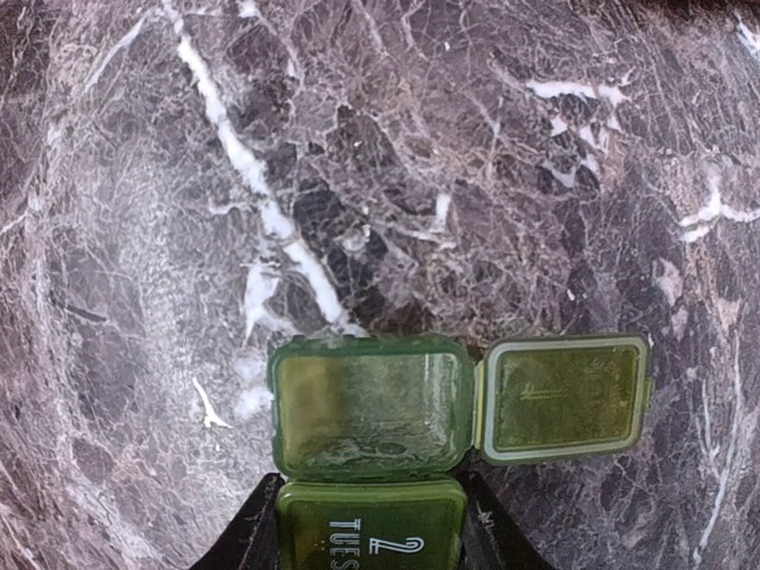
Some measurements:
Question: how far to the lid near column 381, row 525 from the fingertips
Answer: 1.9 centimetres.

